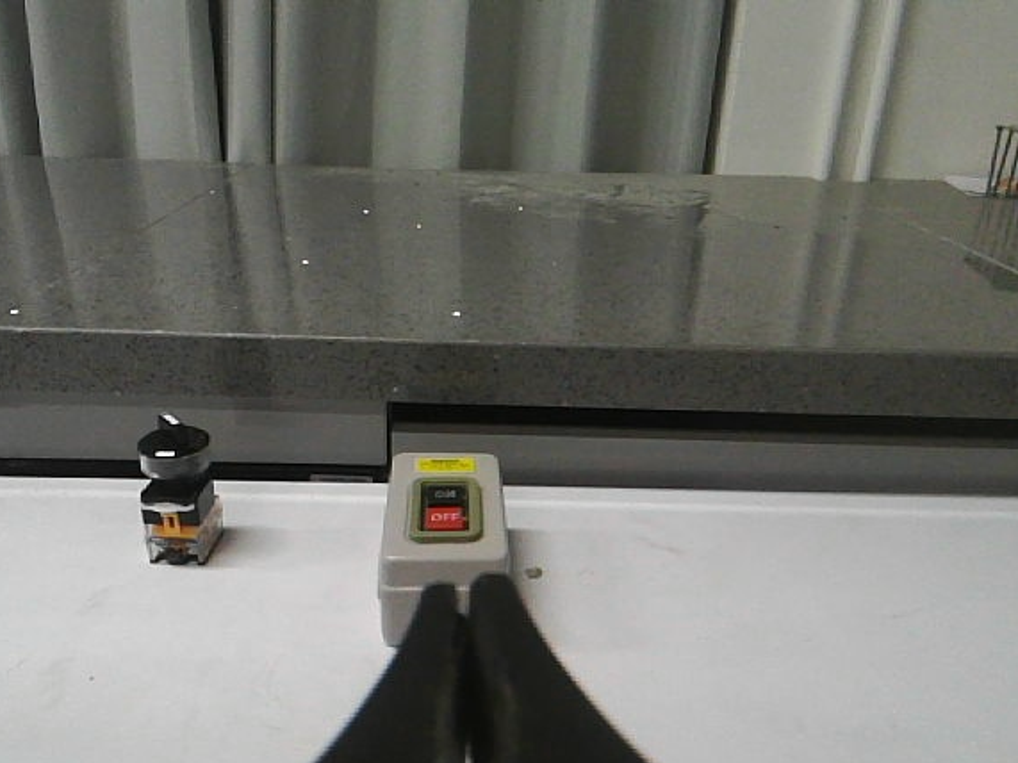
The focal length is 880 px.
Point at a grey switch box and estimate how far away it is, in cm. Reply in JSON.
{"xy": [443, 558], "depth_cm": 38.0}
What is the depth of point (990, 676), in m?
0.390
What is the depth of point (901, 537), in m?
0.496
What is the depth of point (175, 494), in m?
0.435
